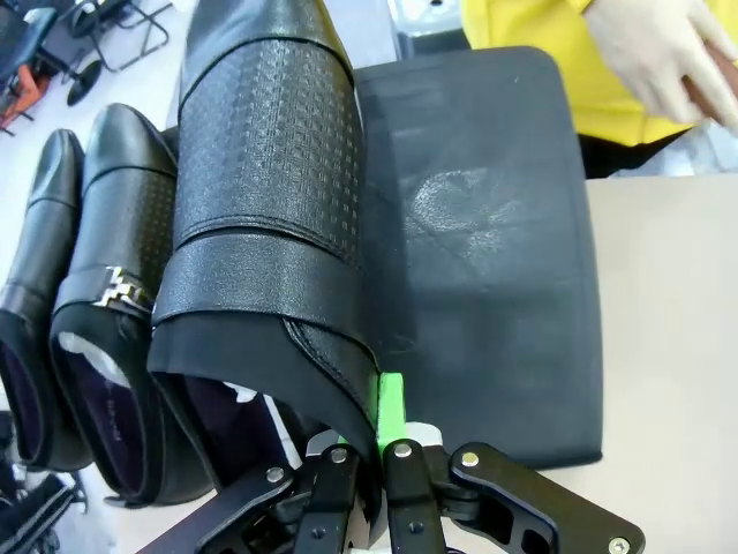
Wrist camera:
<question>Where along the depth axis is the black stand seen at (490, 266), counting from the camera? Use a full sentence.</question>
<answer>From where the picture was taken, the black stand seen at (490, 266) is about 223 mm away.</answer>
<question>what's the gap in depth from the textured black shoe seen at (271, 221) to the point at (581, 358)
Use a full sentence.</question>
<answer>Relative to the camera, the point at (581, 358) is deeper than the textured black shoe seen at (271, 221) by 103 mm.</answer>
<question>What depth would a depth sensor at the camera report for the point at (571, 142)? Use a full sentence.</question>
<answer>Along the camera's viewing axis, the point at (571, 142) is 208 mm out.</answer>
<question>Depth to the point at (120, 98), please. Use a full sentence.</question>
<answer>The estimated depth of the point at (120, 98) from the camera is 1869 mm.</answer>
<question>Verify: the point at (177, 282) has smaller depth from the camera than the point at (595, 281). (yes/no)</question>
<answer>yes</answer>
